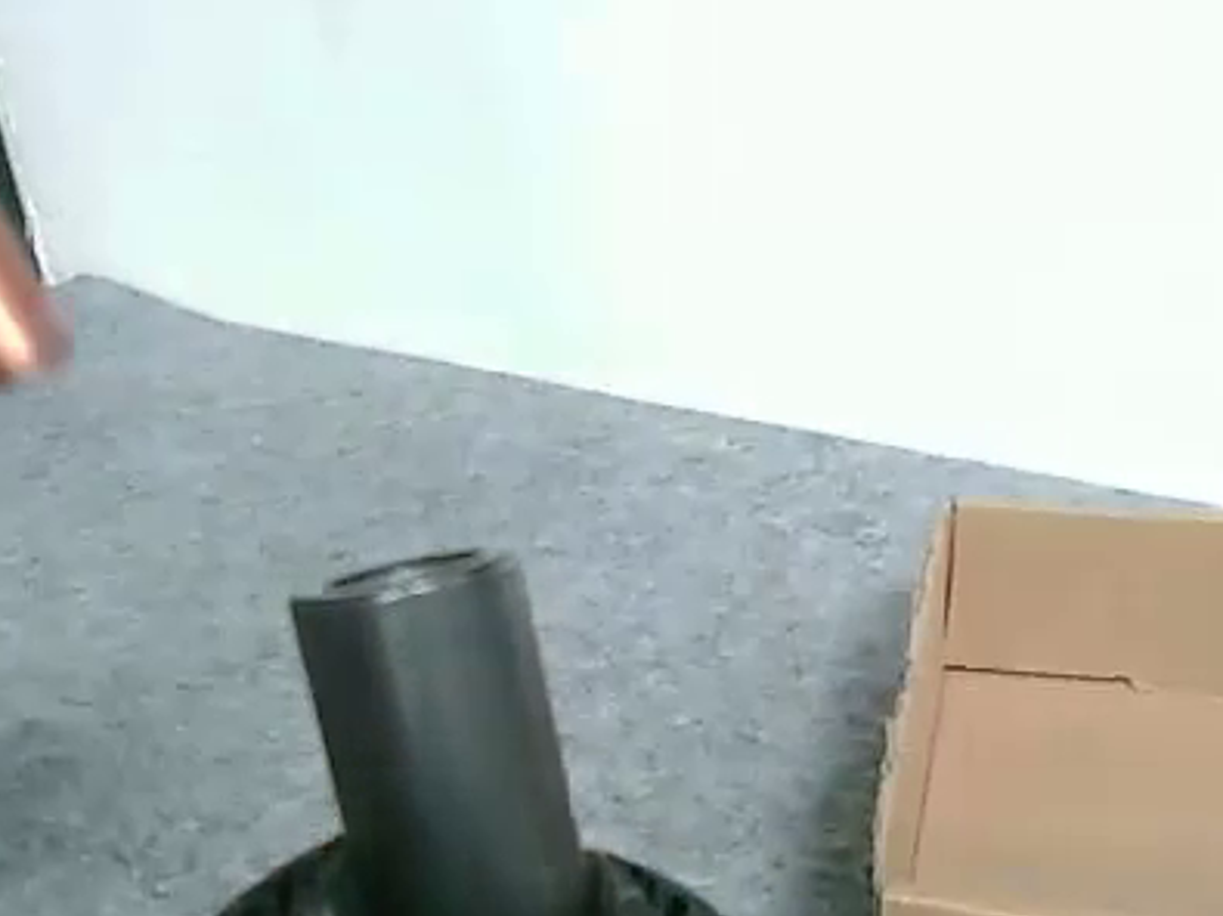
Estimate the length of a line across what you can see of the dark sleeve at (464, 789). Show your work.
True size ≈ 1.9 cm
Edge pixels: (343, 818), (565, 765)
Size in pixels = √((565 - 343)² + (818 - 765)²) = 228 px
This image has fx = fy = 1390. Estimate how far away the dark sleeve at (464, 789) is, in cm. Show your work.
Depth = focal length · true size / size in pixels = 1390 · 1.9 / 228 = 11.6 cm
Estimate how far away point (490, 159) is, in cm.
54.4
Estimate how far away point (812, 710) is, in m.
0.375
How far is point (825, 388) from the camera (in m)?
0.511
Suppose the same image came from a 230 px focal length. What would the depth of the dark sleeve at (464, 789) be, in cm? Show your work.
Depth = focal length · true size / size in pixels = 230 · 1.9 / 228 = 1.9 cm
